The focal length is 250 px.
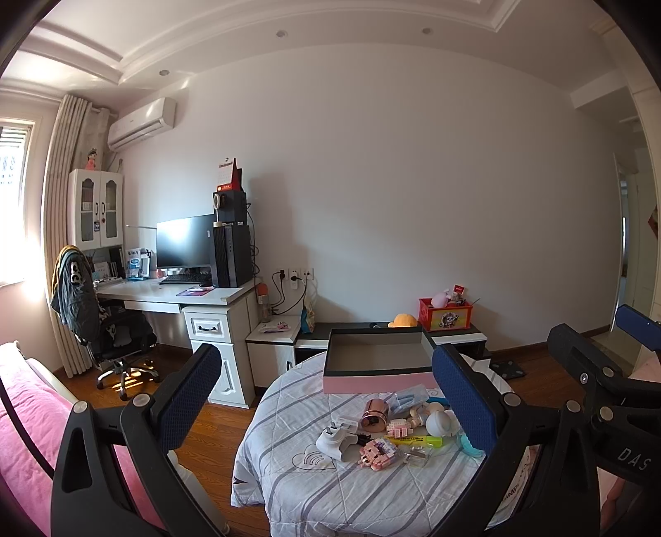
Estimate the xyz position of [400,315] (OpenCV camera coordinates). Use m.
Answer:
(0.458, 0.261, 1.468)

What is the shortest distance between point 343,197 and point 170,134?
1.633 m

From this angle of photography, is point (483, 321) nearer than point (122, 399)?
No

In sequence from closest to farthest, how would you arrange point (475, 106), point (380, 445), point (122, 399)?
point (380, 445) < point (122, 399) < point (475, 106)

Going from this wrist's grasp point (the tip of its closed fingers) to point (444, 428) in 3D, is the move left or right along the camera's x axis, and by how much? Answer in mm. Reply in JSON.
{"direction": "right", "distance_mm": 196}

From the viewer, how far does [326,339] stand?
59.52 inches

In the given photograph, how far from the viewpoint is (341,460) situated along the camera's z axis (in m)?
0.322

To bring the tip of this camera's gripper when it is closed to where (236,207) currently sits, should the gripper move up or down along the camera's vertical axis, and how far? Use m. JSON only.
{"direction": "up", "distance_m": 0.430}

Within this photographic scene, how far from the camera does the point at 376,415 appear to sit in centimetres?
38.3

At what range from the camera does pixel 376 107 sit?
152.4cm

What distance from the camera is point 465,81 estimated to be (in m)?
1.396

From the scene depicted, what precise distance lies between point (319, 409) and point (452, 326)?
1.325 m

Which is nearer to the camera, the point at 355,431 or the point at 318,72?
the point at 355,431

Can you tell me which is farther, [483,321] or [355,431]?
[483,321]

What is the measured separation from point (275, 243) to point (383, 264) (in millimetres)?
747

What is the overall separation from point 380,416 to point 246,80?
7.432ft

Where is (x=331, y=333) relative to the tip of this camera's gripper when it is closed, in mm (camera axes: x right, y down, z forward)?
(20, 145, 595)

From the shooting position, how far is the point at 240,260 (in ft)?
4.933

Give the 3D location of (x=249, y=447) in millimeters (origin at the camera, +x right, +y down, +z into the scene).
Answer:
(-135, 317, 366)

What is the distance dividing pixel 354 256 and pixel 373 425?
135.8 cm

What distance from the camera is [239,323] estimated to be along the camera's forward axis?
138.2 cm

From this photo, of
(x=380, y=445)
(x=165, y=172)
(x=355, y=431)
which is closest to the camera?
(x=380, y=445)

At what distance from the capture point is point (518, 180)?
148.3cm

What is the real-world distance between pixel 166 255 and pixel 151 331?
1.956 feet

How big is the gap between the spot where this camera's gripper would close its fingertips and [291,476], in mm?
322

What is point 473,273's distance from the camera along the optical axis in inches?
64.09

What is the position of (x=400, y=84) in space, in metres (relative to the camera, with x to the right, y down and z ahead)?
(0.568, -1.416, 1.472)
